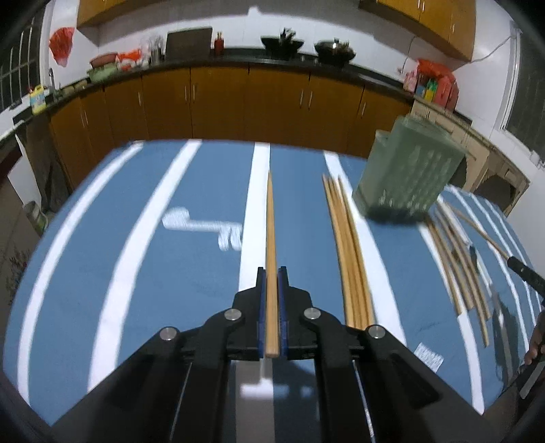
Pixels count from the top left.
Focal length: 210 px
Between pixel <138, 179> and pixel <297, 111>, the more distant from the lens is pixel <297, 111>.
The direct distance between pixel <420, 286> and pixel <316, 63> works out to 1531 millimetres.
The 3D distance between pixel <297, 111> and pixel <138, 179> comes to 1248 millimetres.
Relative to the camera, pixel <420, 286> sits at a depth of 199 millimetres.
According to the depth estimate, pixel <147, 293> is 162 millimetres from the camera.
